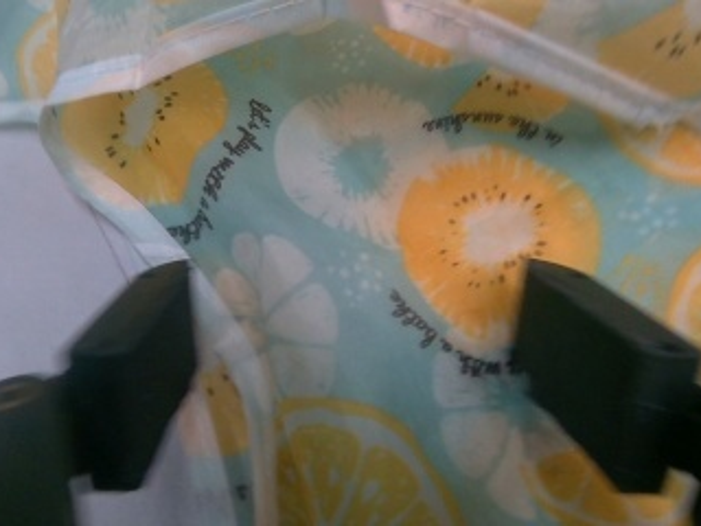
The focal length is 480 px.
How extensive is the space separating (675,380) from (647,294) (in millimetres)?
35

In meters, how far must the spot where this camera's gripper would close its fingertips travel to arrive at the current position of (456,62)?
0.061

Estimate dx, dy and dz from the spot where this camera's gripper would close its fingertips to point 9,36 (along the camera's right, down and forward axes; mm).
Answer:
(-101, -74, 20)

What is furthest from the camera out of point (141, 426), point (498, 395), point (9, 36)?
point (9, 36)

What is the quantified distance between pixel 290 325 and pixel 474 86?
0.064 meters

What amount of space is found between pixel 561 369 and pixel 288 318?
0.162 ft

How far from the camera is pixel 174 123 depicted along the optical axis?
10.2 cm

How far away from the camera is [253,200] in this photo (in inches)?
3.93

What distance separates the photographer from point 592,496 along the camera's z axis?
8.8 centimetres

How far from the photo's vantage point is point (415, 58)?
0.101 metres

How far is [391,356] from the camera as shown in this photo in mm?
92

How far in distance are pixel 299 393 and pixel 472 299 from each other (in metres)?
0.039

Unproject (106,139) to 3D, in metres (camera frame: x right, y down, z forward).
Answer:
(-0.054, -0.028, 0.101)

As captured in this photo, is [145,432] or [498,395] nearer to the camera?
[145,432]

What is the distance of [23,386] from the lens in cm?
6.0

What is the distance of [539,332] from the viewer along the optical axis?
0.087 m

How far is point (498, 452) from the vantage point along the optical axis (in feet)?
0.292

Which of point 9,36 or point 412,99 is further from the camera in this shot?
point 9,36

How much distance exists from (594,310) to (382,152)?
0.055 metres

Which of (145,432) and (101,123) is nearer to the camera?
(145,432)

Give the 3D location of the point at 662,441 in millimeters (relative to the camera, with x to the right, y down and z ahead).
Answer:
(43, 25, 70)

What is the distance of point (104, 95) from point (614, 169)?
110 mm

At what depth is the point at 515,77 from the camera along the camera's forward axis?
4.01 inches

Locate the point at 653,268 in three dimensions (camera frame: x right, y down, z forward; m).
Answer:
(0.060, 0.001, 0.100)

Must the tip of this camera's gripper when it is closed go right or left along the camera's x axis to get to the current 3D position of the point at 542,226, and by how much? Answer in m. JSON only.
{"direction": "right", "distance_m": 0.040}

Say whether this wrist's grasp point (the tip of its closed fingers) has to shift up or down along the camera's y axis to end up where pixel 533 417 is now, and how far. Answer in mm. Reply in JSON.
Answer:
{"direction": "down", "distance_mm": 22}

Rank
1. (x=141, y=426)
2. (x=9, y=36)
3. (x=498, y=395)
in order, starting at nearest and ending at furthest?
(x=141, y=426) < (x=498, y=395) < (x=9, y=36)
